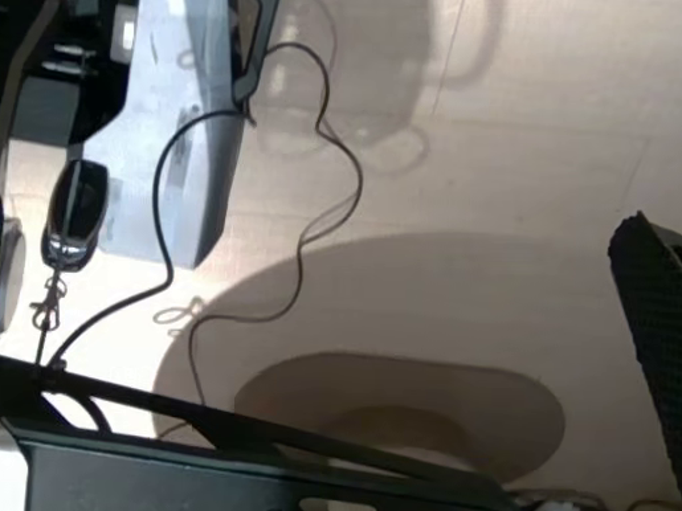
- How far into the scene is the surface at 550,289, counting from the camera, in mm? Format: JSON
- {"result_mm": 1523}
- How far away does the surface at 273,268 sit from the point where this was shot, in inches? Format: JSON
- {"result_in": 58.0}
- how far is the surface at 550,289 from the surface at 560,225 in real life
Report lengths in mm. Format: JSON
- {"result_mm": 148}
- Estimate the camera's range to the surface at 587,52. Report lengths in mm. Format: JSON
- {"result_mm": 1203}
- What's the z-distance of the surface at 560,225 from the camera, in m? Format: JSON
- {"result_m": 1.419}
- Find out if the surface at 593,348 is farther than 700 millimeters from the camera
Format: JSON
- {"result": true}
